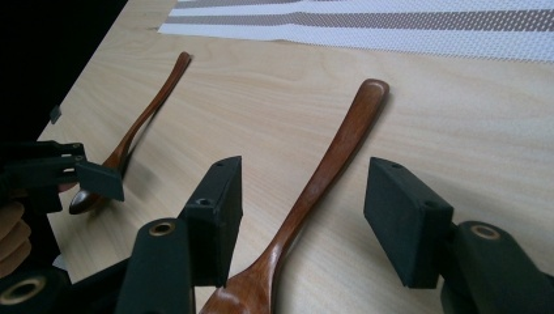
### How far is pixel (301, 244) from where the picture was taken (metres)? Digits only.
0.144

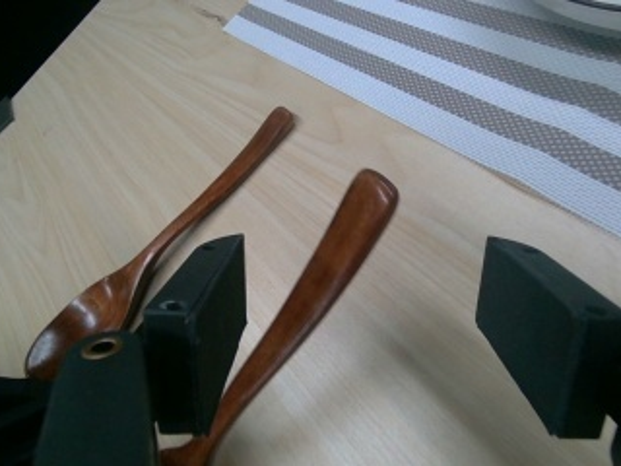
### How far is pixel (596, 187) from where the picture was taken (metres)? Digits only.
0.143

